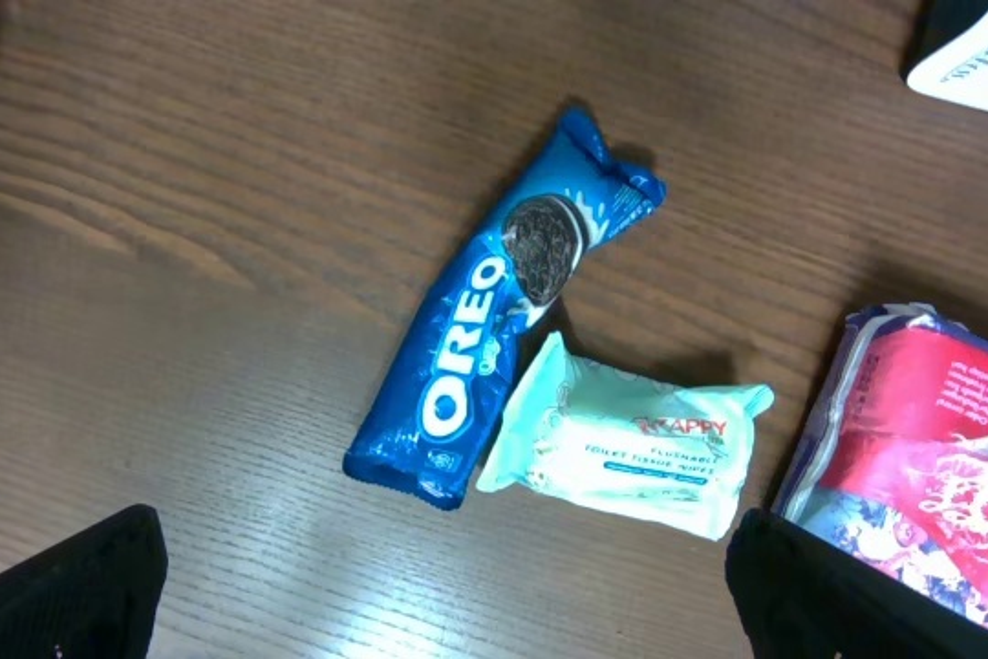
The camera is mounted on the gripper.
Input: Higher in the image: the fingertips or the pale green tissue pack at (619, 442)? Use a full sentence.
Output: In the image, the pale green tissue pack at (619, 442) appears higher than the fingertips.
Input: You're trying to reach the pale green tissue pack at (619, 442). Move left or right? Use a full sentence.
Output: Horizontally, the pale green tissue pack at (619, 442) is offset from the gripper to the right.
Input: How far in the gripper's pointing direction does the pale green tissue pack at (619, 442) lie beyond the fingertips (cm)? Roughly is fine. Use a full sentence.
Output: The forward offset of the pale green tissue pack at (619, 442) from the gripper's fingertips along the approach axis is 14 cm.
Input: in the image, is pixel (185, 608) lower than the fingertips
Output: Yes.
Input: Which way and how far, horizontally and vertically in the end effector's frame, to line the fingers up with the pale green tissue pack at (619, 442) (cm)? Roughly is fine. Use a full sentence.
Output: To line the gripper up with the pale green tissue pack at (619, 442) in its own frame, it should move 8 cm right and 9 cm down.
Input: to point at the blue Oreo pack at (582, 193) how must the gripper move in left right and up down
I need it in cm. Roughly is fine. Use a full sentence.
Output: Relative to where the gripper currently aims, the blue Oreo pack at (582, 193) lies 6 cm right and 1 cm up.
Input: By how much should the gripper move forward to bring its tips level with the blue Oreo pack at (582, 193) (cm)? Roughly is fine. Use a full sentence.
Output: The remaining forward travel before the fingers are even with the blue Oreo pack at (582, 193) is 19 cm.
